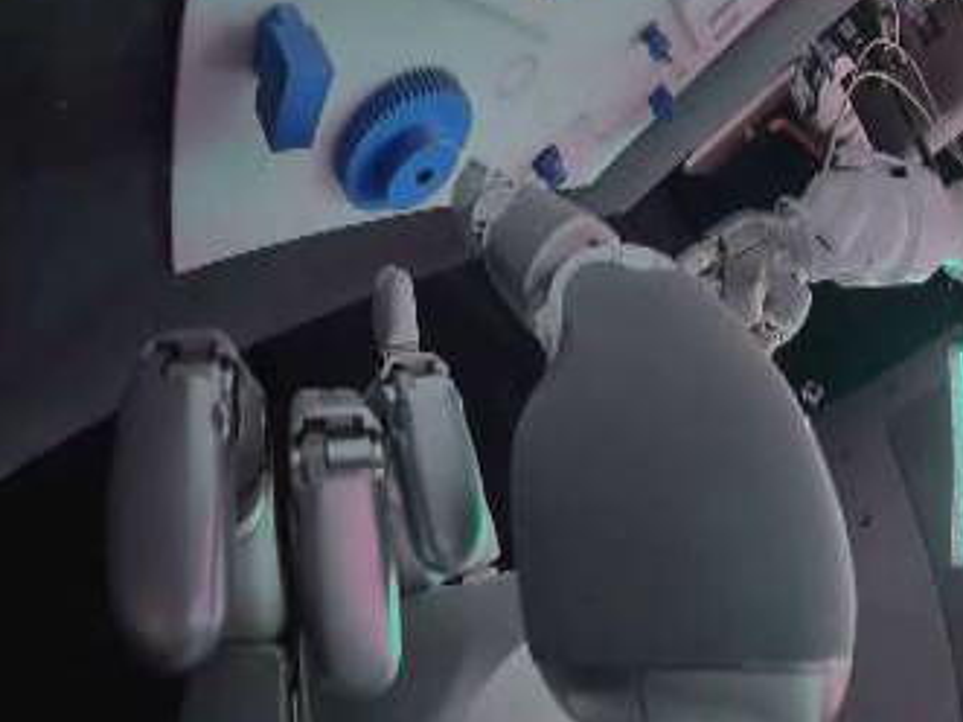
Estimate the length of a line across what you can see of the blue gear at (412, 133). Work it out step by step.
Physical span ≈ 5.3 cm
Edge pixels: (349, 197), (458, 88)
Span in pixels = √((458 − 349)² + (197 − 88)²) = 154 px
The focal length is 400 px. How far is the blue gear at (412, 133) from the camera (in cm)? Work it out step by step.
Distance from the camera = focal length × physical span / span in pixels = 400 × 5.3 / 154 = 13.8 cm
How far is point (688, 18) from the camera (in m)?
0.196
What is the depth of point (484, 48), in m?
0.139
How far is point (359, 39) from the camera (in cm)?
10.1
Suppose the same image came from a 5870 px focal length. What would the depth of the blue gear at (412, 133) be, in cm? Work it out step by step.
Distance from the camera = focal length × physical span / span in pixels = 5870 × 5.3 / 154 = 202.0 cm
